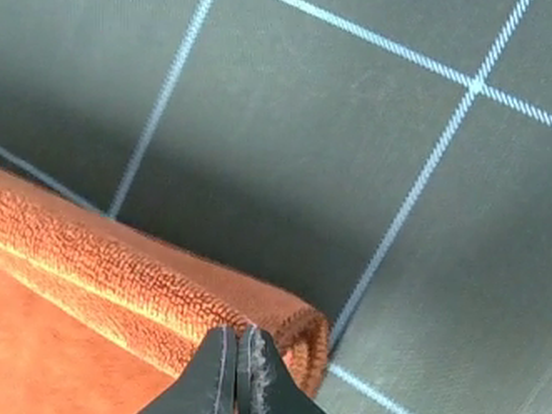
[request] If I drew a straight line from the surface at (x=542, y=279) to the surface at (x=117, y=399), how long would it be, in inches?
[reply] 6.7 inches
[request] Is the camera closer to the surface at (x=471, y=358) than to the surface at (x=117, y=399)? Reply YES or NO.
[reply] YES
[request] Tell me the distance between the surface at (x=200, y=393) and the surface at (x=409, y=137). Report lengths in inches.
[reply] 5.8 inches
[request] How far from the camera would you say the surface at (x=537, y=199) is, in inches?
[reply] 8.3 inches
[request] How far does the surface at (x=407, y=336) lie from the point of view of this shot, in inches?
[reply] 8.8 inches
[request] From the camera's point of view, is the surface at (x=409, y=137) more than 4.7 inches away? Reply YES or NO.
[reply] YES
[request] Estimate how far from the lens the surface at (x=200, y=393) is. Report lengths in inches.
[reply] 4.0 inches
